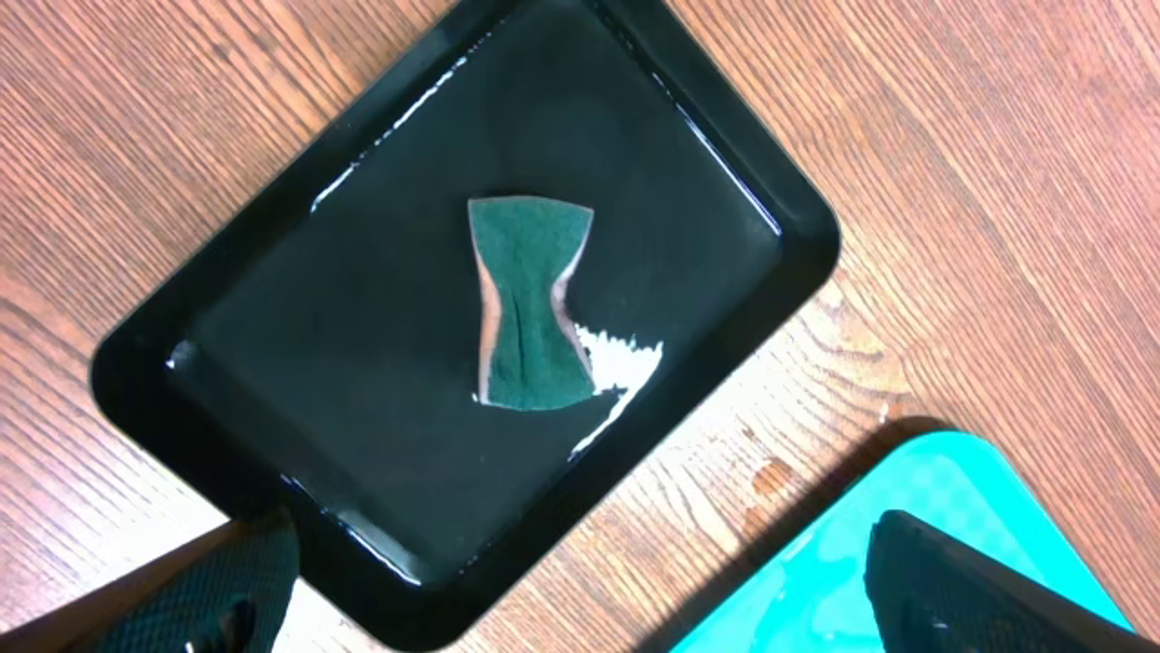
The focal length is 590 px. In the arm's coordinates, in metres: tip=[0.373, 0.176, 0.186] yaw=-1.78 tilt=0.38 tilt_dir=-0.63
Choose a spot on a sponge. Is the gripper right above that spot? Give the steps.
Sponge: at (530, 229)
Spot straight below the gripper: (519, 363)
Gap right in the picture ≈ 0.005 m
Gap up in the picture ≈ 0.058 m
Picture right, in the arm's axes = (cos(yaw), sin(yaw)) = (cos(-1.78), sin(-1.78)) = (-0.208, -0.978)
Picture up, in the arm's axes = (-sin(yaw), cos(yaw)) = (0.978, -0.208)
Move = gap right × picture right + gap up × picture up = 0.005 × (-0.208, -0.978) + 0.058 × (0.978, -0.208) = (0.056, -0.017) m
New position = tip + move = (0.373, 0.176) + (0.056, -0.017) = (0.429, 0.159) m
Distance to move = √(0.056² + (-0.017)²) = 0.059 m
Lined up (within 0.02 m)? 0.059 ≥ 0.02, so no
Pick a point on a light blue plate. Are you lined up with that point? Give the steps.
Light blue plate: at (800, 610)
Spot straight below the gripper: (519, 363)
Gap right in the picture ≈ 0.154 m
Gap up in the picture ≈ -0.145 m
Picture right, in the arm's axes = (cos(yaw), sin(yaw)) = (cos(-1.78), sin(-1.78)) = (-0.208, -0.978)
Picture up, in the arm's axes = (-sin(yaw), cos(yaw)) = (0.978, -0.208)
Move = gap right × picture right + gap up × picture up = 0.154 × (-0.208, -0.978) + (-0.145) × (0.978, -0.208) = (-0.174, -0.120) m
New position = tip + move = (0.373, 0.176) + (-0.174, -0.120) = (0.199, 0.056) m
Distance to move = √((-0.174)² + (-0.120)²) = 0.211 m
Lined up (within 0.02 m)? 0.211 ≥ 0.02, so no
